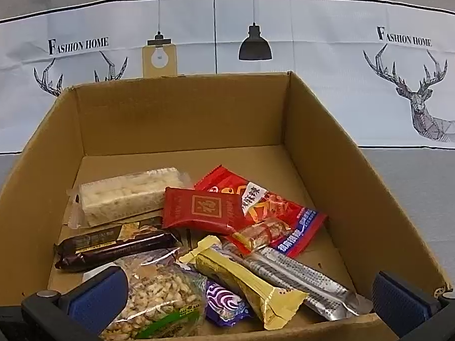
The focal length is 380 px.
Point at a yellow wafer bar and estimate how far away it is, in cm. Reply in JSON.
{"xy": [250, 284], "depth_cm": 26.4}
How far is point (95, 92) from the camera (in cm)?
42.1
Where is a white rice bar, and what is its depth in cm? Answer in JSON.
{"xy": [129, 194], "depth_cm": 36.6}
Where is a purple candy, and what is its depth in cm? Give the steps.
Pixel: (227, 304)
Edges: (214, 323), (232, 292)
Apparent size = sqrt((232 - 214)^2 + (323 - 292)^2) = 36 px
Real size ≈ 2.6 cm
Distance = focal length * real size / apparent size = 380 * 2.6 / 36 = 27.4 cm
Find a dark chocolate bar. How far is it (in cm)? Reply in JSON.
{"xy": [114, 246], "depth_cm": 31.2}
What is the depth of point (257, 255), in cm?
31.4
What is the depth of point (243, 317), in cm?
26.5
